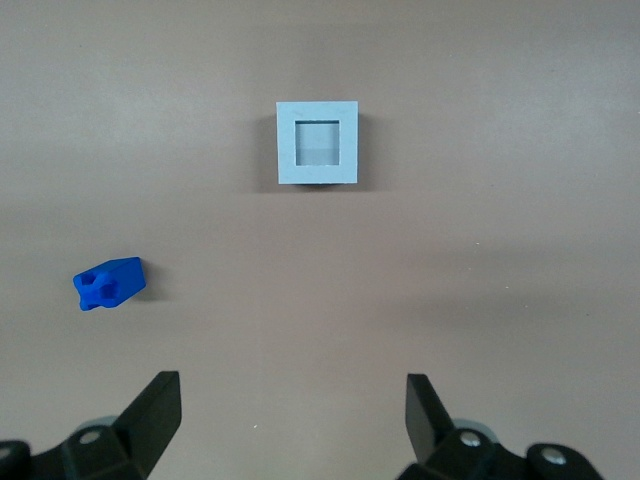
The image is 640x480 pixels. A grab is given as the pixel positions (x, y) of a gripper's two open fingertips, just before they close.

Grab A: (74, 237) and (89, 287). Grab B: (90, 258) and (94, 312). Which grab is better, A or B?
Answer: B

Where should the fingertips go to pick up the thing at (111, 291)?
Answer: [[100, 253], [108, 317]]

